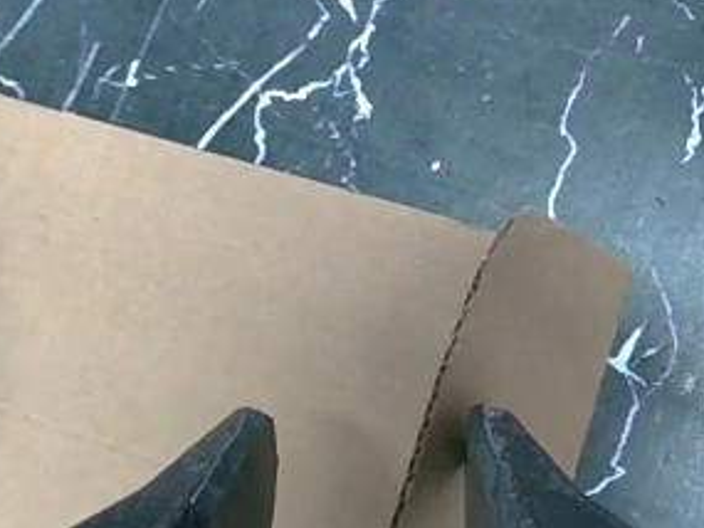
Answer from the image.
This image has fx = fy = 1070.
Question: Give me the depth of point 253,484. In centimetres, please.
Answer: 14.3 centimetres

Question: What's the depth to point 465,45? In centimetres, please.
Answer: 20.2 centimetres

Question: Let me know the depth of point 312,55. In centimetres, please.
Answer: 20.9 centimetres

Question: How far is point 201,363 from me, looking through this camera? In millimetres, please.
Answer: 206 millimetres

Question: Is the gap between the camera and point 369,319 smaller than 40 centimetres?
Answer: yes

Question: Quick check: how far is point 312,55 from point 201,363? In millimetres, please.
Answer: 63 millimetres

